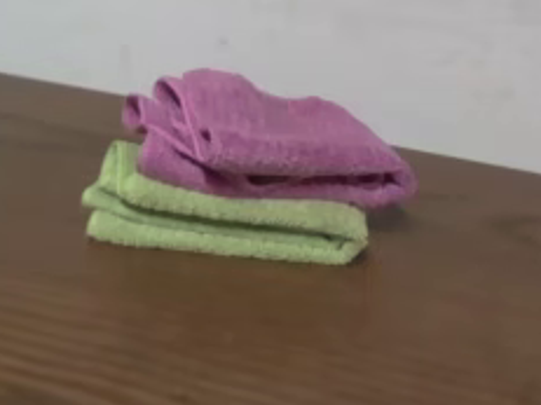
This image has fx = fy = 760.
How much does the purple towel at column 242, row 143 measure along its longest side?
Roughly 15.7 centimeters
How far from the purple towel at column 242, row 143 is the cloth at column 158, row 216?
Roughly 6.6 centimeters
